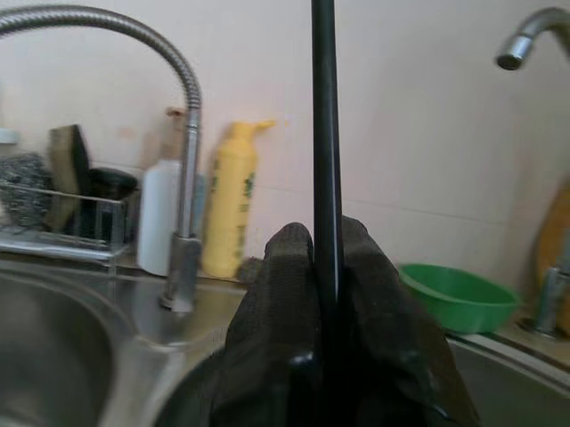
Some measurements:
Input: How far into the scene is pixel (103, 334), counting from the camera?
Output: around 31.9 centimetres
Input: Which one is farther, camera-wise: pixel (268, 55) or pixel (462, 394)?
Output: pixel (268, 55)
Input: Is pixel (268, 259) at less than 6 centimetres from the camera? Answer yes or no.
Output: no
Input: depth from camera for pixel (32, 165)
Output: around 38.7 centimetres
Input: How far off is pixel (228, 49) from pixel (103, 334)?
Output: around 34.2 centimetres
